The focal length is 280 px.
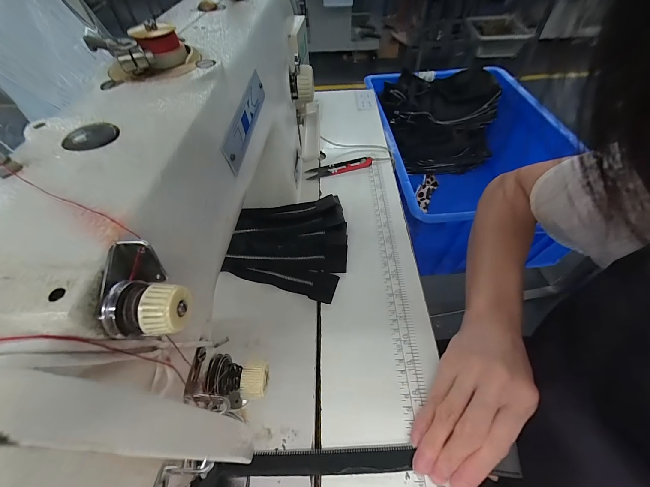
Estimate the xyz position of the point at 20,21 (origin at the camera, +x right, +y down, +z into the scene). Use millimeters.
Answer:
(-418, -305, 389)

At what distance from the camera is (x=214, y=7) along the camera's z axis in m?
0.238

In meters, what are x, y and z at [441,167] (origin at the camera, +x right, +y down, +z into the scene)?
(0.320, -0.209, 0.778)

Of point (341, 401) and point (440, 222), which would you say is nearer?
point (341, 401)

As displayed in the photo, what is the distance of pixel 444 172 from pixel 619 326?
0.636 meters

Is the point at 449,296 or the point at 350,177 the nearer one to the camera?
the point at 350,177

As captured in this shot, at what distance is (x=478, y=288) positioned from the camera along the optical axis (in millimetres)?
287

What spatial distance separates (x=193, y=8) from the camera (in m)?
0.237

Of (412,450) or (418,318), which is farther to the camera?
(418,318)

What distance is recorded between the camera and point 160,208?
11.1 cm

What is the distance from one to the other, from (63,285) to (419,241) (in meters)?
0.472

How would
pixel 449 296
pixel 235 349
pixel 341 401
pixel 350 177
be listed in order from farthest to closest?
1. pixel 449 296
2. pixel 350 177
3. pixel 235 349
4. pixel 341 401

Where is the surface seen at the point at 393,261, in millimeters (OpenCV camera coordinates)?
(81, 22, 335)

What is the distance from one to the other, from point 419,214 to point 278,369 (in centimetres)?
30.1

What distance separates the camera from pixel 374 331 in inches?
11.24

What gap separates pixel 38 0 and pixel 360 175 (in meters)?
0.519

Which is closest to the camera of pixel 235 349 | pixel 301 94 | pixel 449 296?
pixel 235 349

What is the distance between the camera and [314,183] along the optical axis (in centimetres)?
42.8

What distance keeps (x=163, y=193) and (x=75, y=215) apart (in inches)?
1.15

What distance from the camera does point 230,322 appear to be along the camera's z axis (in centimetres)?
29.7

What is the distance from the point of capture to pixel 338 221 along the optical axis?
0.345 metres

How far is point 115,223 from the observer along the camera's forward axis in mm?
94

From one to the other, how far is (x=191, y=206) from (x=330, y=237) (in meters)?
0.222
